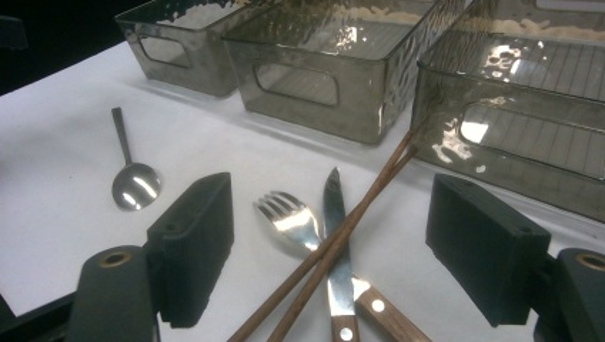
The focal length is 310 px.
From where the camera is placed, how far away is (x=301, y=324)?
0.546 ft

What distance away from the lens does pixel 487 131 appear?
191 millimetres

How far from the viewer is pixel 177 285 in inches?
2.65

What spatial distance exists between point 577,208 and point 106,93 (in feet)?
1.58

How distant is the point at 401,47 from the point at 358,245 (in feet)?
0.47

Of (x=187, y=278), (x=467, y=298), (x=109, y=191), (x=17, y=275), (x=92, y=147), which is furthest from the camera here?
(x=92, y=147)

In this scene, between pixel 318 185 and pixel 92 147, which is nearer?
pixel 318 185

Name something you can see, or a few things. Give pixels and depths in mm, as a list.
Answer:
- fork (288, 217): 202 mm

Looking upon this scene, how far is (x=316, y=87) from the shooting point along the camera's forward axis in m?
0.26

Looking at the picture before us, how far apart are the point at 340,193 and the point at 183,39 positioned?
0.23 metres

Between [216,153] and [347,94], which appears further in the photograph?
[216,153]

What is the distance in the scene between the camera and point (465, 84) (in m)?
0.18

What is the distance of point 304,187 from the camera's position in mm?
238

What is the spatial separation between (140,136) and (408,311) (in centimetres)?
29.0

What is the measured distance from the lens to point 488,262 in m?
0.07

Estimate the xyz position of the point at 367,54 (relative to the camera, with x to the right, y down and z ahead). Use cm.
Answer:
(7.9, -14.1, 37.5)

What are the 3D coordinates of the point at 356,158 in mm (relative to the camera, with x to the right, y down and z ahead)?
(44, -10, 253)

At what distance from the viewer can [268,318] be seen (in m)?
0.17
